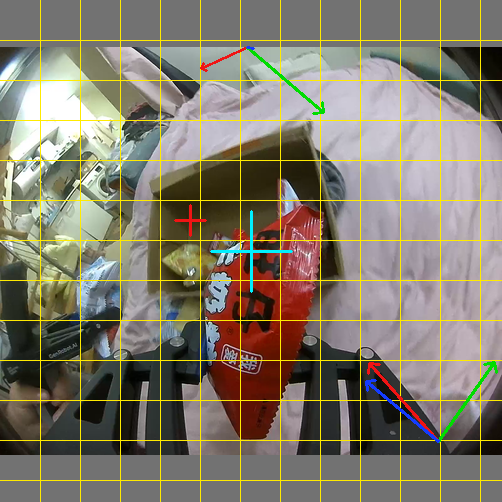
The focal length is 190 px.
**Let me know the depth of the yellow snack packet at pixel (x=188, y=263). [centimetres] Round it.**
30 cm

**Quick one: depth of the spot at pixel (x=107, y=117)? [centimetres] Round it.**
185 cm

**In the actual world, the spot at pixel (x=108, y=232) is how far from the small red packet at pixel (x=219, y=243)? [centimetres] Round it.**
264 cm

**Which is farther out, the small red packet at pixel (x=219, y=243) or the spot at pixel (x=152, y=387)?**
the small red packet at pixel (x=219, y=243)

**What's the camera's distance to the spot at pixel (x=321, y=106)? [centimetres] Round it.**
48 cm

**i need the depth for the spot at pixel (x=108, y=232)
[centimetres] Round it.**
221 cm

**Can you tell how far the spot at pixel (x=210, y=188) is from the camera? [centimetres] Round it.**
32 cm

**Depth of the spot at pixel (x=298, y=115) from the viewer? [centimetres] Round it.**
49 cm

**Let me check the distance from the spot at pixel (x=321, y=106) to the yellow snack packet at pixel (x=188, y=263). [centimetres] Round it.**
66 cm

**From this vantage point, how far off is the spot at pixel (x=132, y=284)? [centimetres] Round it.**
45 cm

